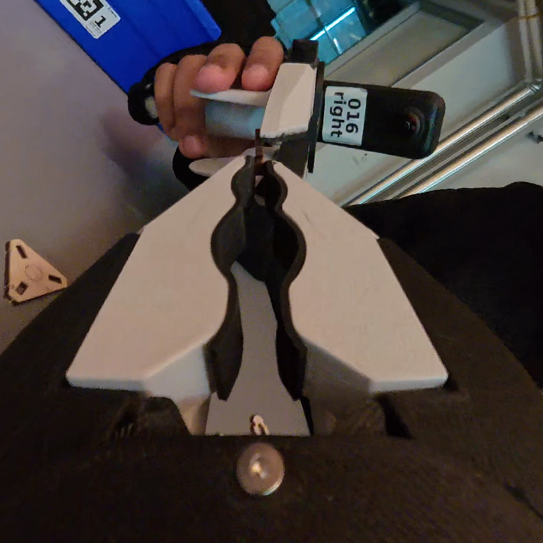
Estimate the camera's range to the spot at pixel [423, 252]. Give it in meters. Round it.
0.38 meters.

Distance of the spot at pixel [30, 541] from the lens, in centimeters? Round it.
5 centimeters.

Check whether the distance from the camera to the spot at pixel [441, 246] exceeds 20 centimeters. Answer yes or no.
Yes.

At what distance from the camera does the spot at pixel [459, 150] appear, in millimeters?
3107 millimeters.

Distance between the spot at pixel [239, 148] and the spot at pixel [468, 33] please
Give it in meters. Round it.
3.53 meters.

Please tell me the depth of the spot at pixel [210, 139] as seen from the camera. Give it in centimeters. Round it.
23 centimeters.

